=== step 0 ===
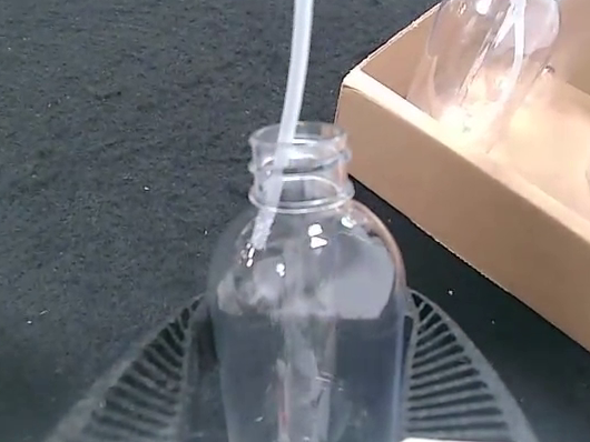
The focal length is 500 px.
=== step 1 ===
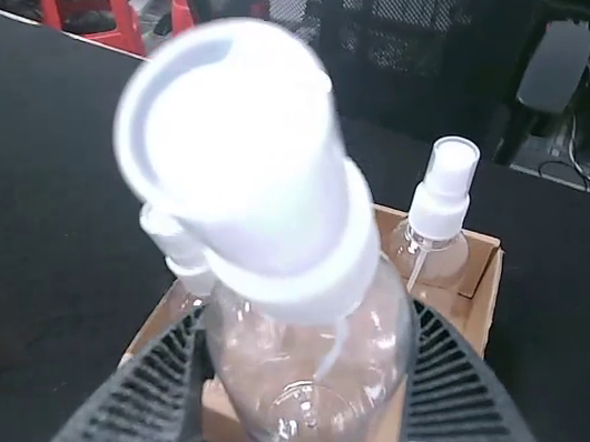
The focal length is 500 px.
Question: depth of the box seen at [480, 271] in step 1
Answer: 29.3cm

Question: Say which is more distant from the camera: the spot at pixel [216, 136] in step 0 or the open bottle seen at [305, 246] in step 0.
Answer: The spot at pixel [216, 136] in step 0

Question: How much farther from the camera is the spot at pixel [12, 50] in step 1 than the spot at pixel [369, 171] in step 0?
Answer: 27.5cm

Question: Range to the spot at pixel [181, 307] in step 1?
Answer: 25.9cm

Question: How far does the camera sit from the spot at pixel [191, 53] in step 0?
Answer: 27.3cm

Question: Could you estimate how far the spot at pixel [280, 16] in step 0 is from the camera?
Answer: 29.4cm

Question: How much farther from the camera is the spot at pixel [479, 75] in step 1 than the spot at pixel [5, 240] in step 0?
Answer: 36.4cm

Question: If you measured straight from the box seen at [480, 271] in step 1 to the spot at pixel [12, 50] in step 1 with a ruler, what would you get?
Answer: 48.4cm

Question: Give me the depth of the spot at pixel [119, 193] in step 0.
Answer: 22.3cm

